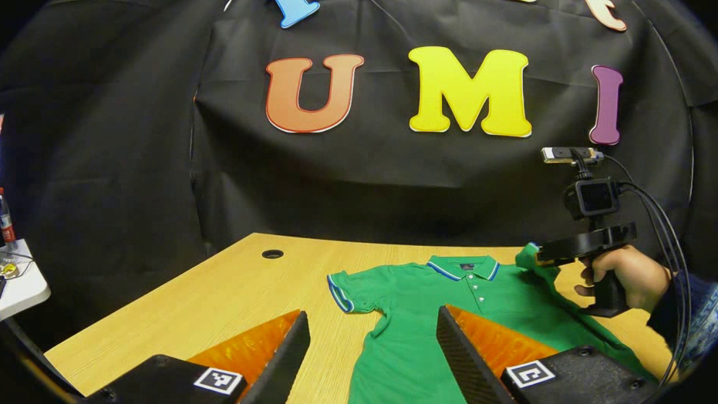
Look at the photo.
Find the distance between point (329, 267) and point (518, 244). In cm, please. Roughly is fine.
roughly 54 cm
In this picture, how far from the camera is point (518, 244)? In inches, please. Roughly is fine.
It's 24 in away.
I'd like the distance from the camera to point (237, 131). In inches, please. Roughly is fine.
Somewhere near 28 in.
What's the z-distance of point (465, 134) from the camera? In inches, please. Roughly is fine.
Roughly 23 in.
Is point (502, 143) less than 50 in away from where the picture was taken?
Yes
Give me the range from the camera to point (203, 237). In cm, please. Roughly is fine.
The depth is 81 cm.
